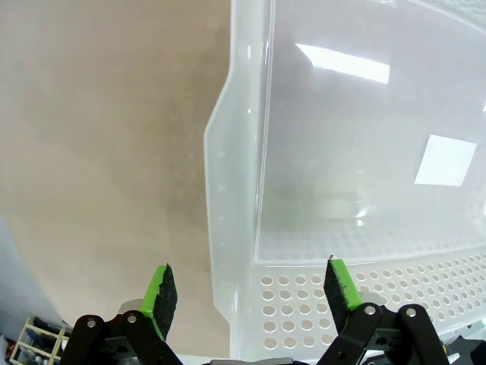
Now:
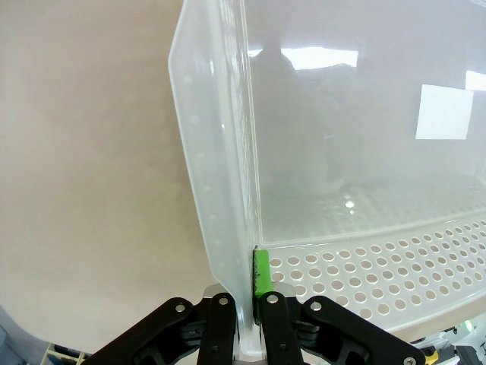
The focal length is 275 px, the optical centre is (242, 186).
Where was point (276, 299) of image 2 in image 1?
on the gripper
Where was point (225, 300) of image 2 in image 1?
on the gripper
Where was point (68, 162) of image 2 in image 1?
[371, 113]
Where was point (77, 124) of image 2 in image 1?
[404, 76]
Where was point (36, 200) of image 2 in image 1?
[279, 152]
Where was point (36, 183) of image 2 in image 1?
[296, 128]
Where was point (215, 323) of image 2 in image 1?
on the gripper
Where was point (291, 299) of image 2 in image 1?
on the gripper
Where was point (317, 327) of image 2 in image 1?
on the gripper
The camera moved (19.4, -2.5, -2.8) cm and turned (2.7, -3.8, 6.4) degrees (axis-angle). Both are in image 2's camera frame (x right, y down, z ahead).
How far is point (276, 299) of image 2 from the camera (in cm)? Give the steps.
Same point in image 1: it moves with the camera, so can't triangulate
Estimated depth ≈ 9.8 cm
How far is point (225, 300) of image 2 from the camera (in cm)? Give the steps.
Same point in image 1: it moves with the camera, so can't triangulate
Estimated depth ≈ 9.9 cm
